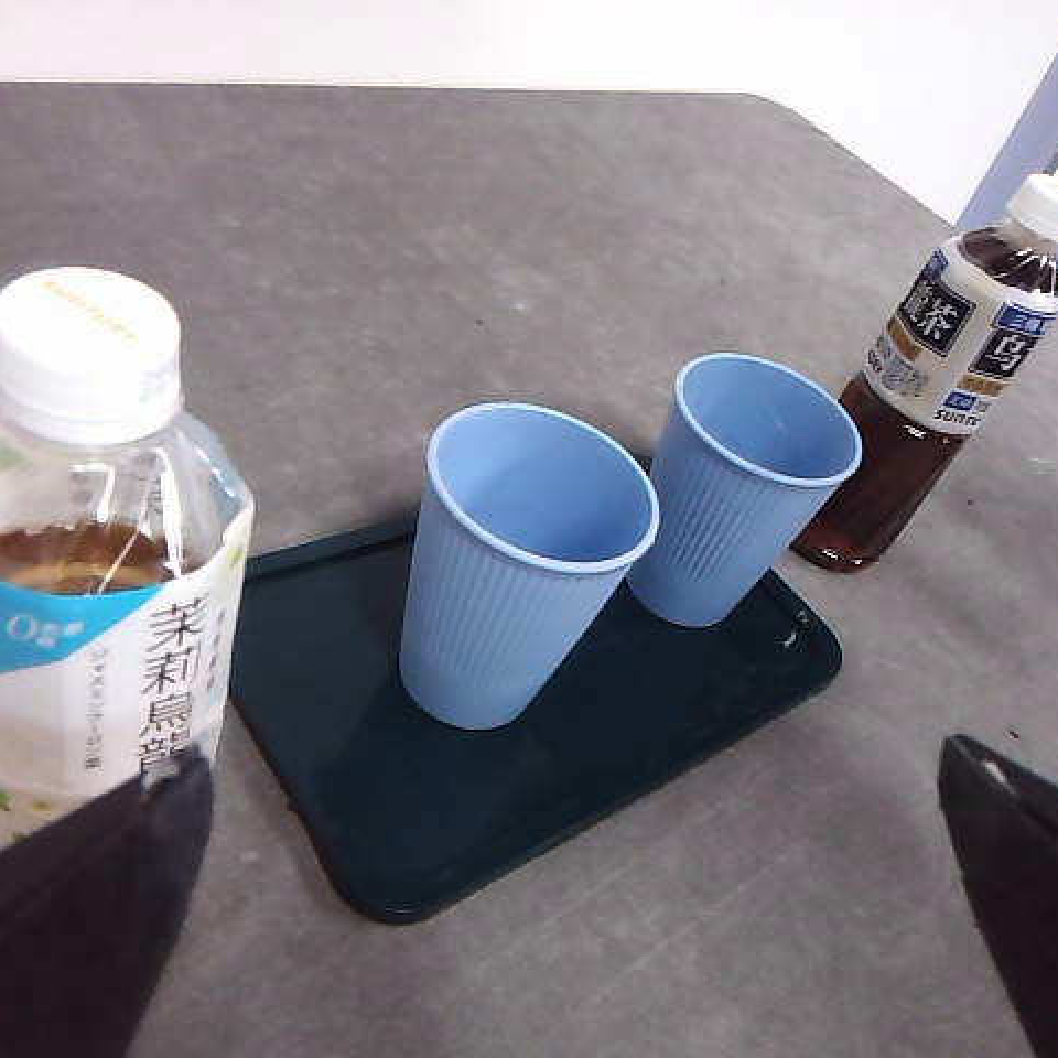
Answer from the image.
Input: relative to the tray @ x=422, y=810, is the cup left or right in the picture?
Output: right
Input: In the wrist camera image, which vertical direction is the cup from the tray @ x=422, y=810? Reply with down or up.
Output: up
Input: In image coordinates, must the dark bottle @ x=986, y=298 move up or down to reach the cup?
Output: down
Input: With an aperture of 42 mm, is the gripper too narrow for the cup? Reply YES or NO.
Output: YES
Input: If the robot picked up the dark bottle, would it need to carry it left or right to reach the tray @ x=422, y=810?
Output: left
